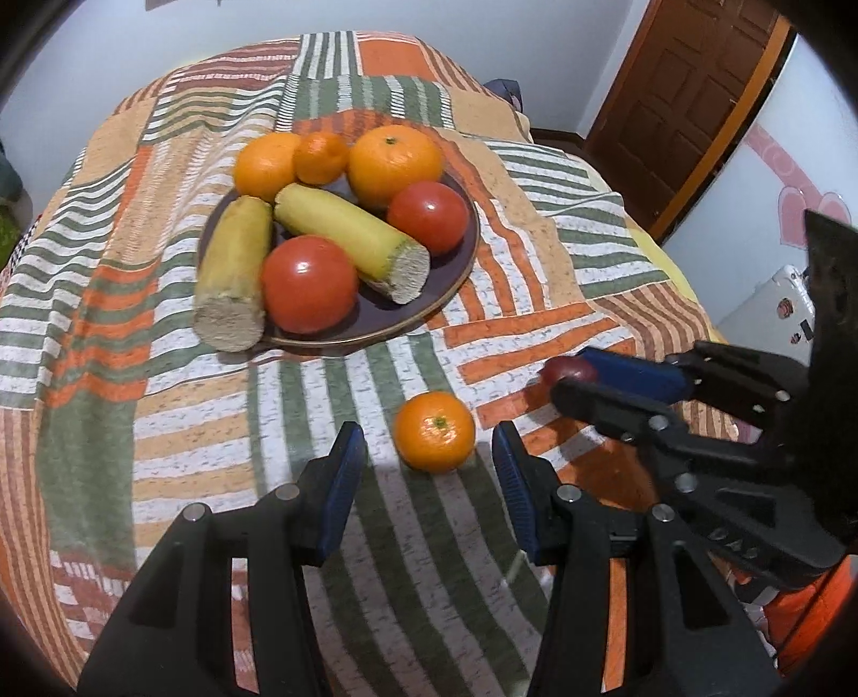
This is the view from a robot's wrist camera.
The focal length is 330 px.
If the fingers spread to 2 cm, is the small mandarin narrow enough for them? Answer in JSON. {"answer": false}
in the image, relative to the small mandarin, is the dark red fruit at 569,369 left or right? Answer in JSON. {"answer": "right"}
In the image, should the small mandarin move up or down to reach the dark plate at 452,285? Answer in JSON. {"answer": "up"}
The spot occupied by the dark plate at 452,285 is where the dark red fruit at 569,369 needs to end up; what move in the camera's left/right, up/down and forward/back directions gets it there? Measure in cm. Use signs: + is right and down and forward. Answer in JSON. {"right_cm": -4.8, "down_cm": -4.4, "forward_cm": 5.1}
